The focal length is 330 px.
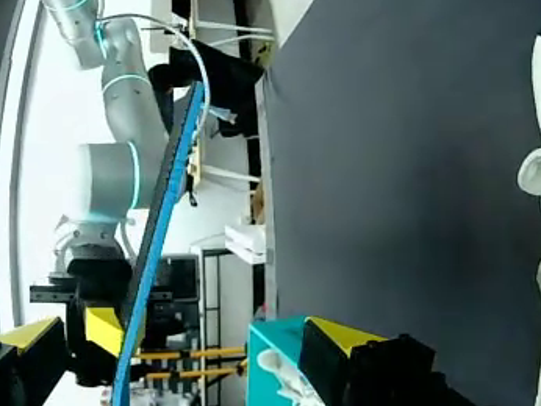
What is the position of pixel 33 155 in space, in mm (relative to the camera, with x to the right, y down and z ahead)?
(-2315, -486, 2638)

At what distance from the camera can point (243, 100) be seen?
226.0 centimetres

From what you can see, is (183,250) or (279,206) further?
(183,250)

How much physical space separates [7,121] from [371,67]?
3.300 metres

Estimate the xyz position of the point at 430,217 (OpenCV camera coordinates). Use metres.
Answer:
(0.207, 0.019, 0.387)

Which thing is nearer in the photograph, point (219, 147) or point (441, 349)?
point (441, 349)

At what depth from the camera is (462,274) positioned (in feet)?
1.087

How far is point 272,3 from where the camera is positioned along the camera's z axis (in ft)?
9.064

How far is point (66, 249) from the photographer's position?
1.016 ft

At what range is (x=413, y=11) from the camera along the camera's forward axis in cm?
36.5

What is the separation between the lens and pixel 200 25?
2.776m

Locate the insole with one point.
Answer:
[155,236]

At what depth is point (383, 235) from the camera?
480mm

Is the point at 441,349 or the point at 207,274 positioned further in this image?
the point at 207,274

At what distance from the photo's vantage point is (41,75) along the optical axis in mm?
2705

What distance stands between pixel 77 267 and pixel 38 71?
3.641 meters

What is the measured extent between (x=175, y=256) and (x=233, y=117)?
3.953ft

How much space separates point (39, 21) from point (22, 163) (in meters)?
1.817
